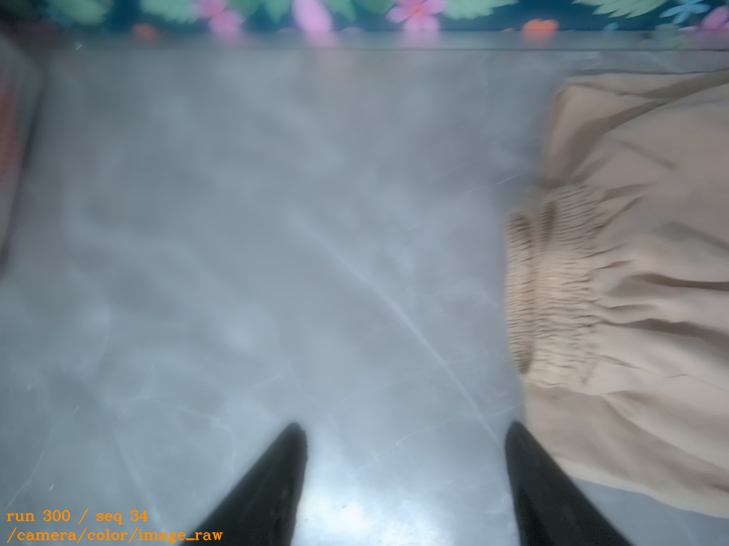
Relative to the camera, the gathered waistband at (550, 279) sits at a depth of 8.5 in.
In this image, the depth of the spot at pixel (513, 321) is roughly 9.8 in.
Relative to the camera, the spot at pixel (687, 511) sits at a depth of 8.2 in.
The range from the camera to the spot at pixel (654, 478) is 7.8 in.
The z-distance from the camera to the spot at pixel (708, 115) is 7.8 in.
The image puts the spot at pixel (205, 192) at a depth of 14.3 in.
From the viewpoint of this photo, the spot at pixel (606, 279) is 8.1 in away.
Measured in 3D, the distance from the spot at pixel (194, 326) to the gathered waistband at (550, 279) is 13.5 in.
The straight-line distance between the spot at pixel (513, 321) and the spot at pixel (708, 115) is 8.2 in.
